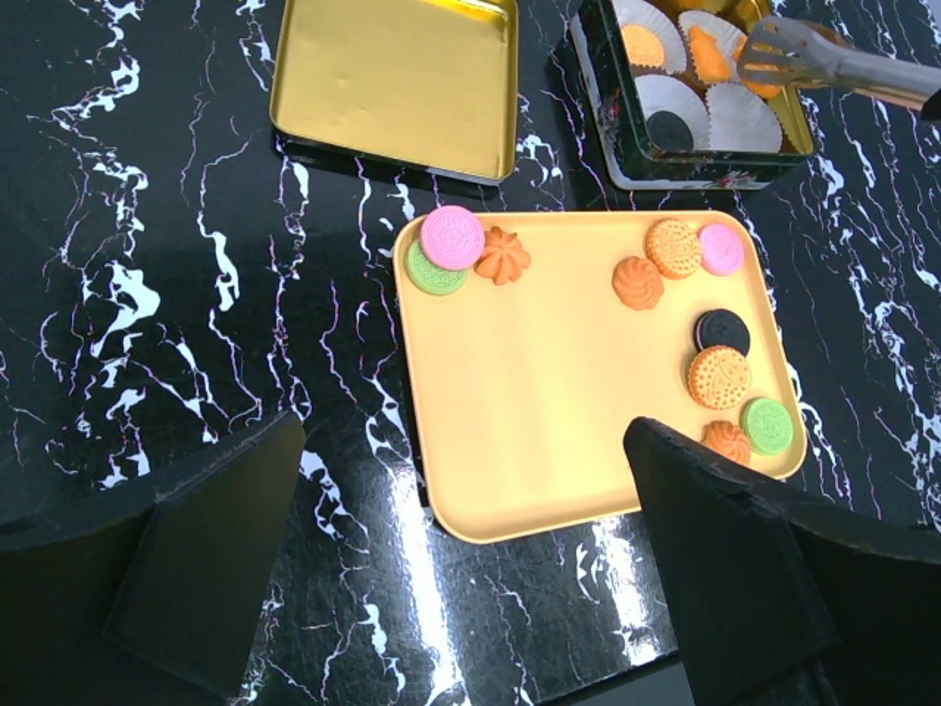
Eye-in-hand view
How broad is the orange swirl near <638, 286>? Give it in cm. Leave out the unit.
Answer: 3.8
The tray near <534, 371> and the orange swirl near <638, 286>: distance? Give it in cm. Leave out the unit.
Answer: 10.7
